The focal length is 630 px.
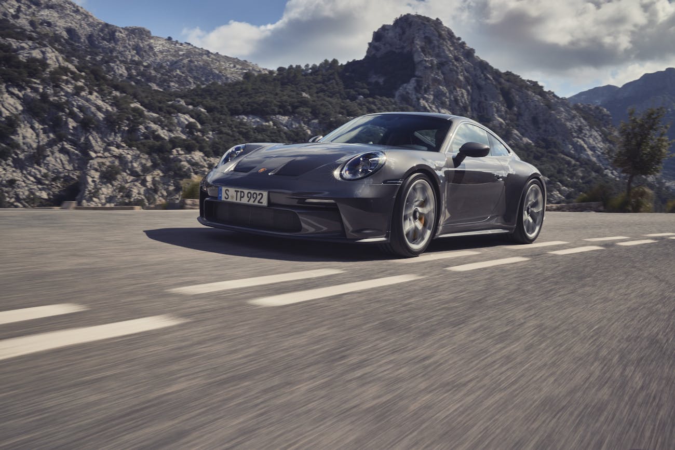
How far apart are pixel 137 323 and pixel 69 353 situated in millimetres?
472

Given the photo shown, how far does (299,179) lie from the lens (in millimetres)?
4816

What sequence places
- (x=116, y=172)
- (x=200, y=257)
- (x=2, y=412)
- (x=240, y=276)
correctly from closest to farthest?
(x=2, y=412) → (x=240, y=276) → (x=200, y=257) → (x=116, y=172)

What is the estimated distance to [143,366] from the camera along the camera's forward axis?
6.68 ft

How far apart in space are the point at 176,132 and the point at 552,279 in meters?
59.1

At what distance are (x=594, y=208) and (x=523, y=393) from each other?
22.6m

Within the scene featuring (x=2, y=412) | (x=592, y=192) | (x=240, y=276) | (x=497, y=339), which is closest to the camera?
(x=2, y=412)

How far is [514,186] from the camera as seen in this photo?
661 centimetres

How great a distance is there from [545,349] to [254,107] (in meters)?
78.6

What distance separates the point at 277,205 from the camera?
4.75 m

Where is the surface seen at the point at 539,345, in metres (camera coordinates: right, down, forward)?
(0.87, 0.52, 2.72)

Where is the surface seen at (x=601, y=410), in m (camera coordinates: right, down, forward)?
(0.83, 0.58, 1.97)

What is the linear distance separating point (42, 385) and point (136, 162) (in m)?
51.8

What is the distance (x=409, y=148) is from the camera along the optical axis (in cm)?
557

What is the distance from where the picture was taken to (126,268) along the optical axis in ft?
12.7

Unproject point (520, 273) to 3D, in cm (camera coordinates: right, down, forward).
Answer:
(137, 36, 471)

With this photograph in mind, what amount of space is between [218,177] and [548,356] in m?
3.41

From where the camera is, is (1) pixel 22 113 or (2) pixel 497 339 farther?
(1) pixel 22 113

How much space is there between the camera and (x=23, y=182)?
1740 inches

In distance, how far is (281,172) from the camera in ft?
16.3

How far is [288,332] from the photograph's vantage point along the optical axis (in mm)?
2625

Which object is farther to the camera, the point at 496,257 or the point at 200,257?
the point at 496,257

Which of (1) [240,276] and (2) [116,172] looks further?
(2) [116,172]
